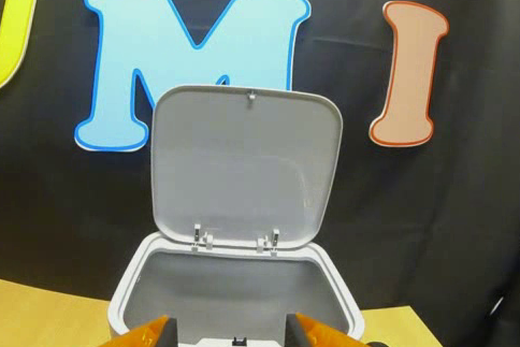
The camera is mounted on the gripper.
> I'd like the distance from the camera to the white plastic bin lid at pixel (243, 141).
around 33.6 centimeters
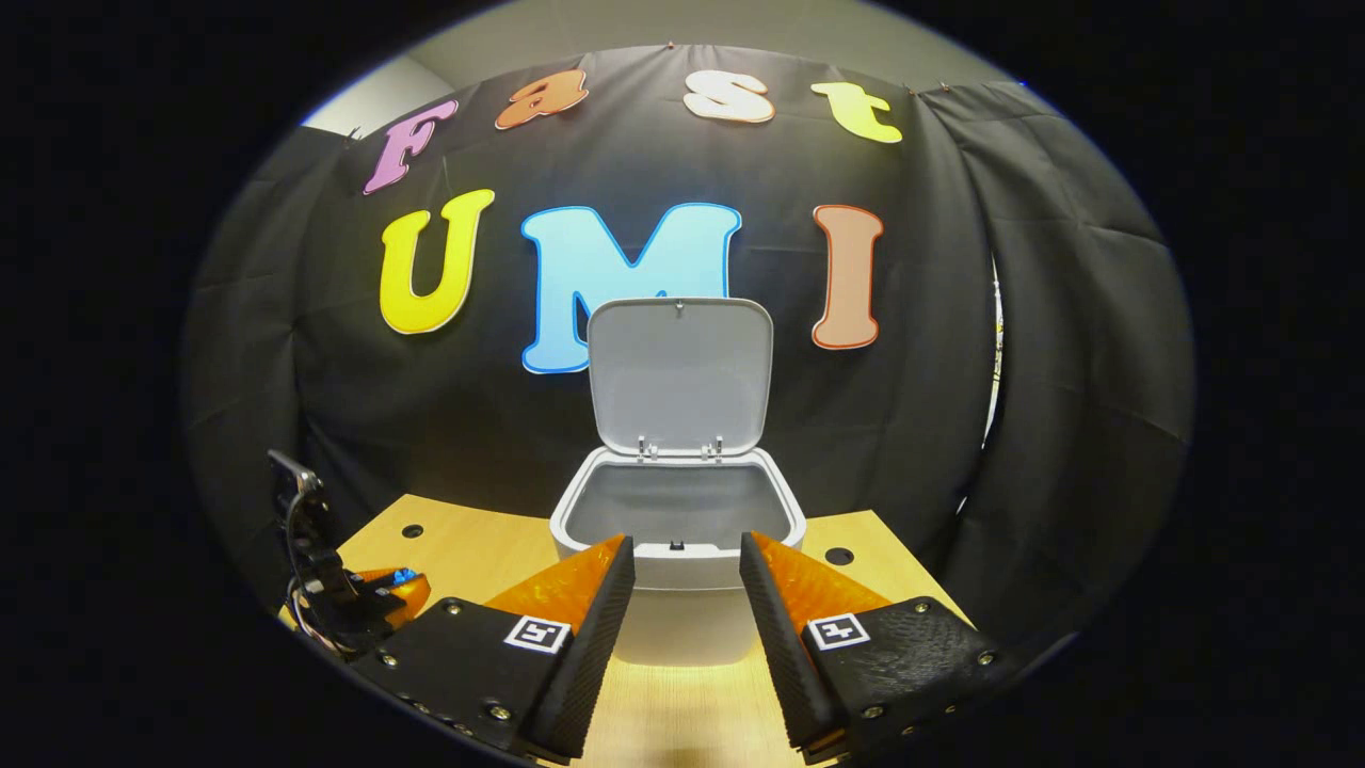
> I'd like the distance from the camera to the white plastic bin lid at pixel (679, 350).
around 34.0 centimeters
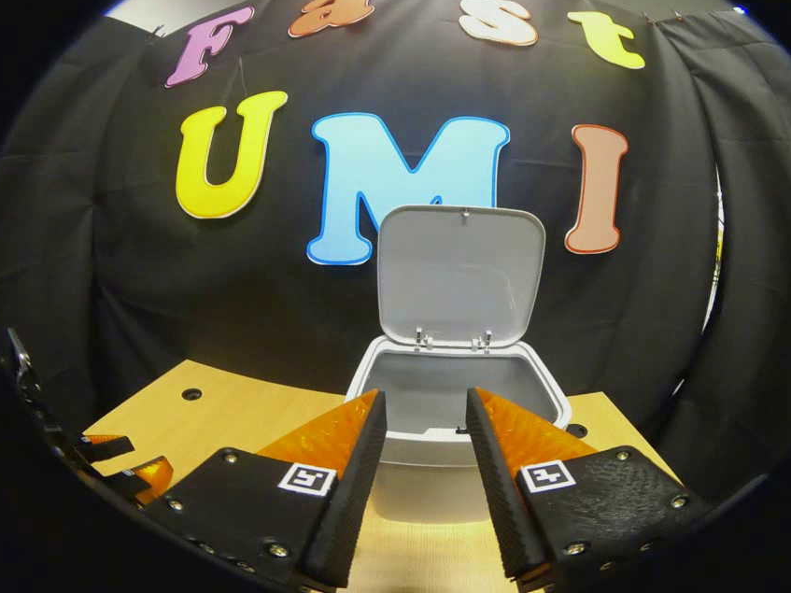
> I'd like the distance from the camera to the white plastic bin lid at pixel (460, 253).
around 32.9 centimeters
